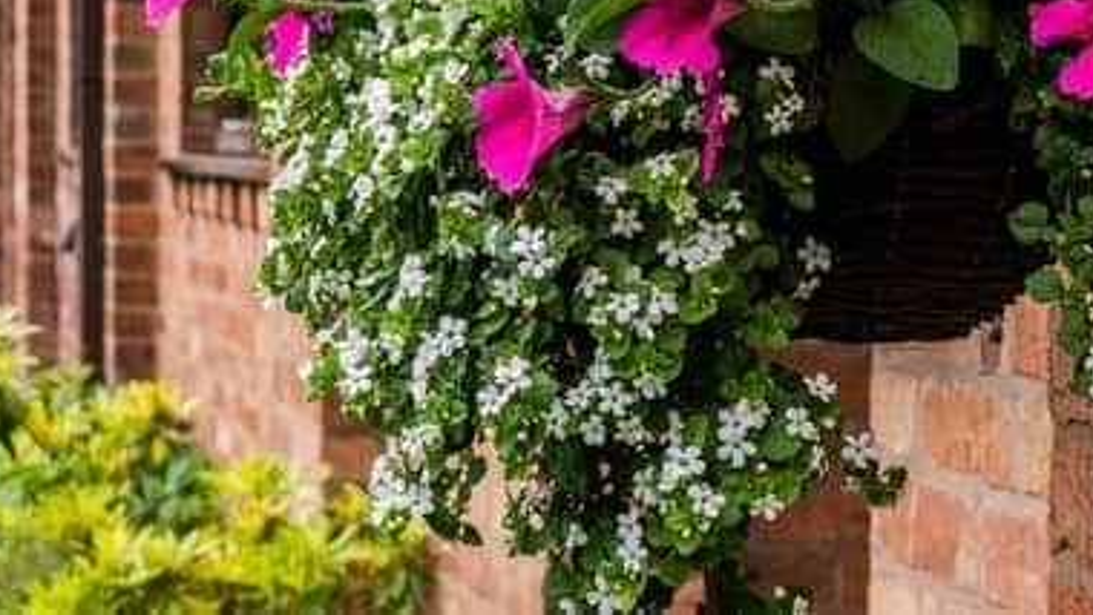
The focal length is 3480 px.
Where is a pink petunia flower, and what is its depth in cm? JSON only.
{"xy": [522, 122], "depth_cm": 151.2}
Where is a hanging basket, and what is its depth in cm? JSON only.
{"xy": [921, 225], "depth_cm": 158.6}
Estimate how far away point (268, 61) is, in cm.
175.8
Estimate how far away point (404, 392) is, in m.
1.58
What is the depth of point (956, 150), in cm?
156.9
